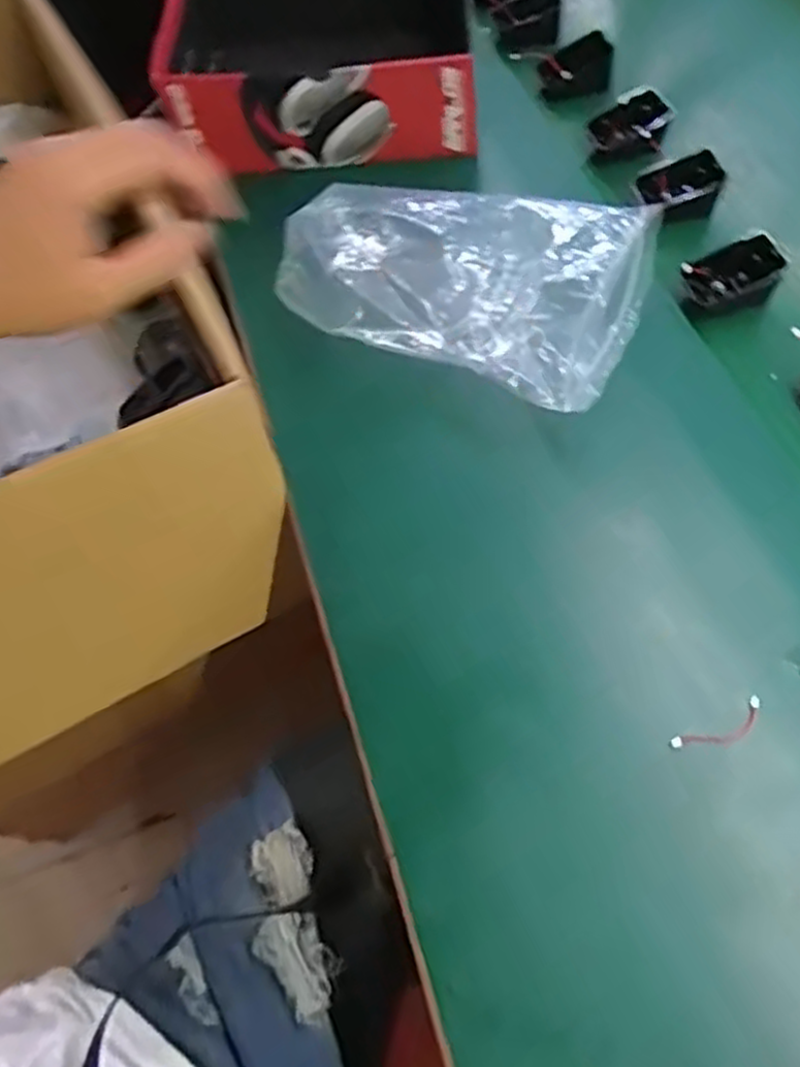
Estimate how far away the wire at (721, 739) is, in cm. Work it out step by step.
Endpoints: (670, 749), (760, 702)
Actual span ≈ 5.2 cm
Span in the image = √((760 - 670)² + (749 - 702)²) = 102 px
Focal length ≈ 780 px
Depth = focal length · actual span / span in the image = 780 · 5.2 / 102 = 39.8 cm
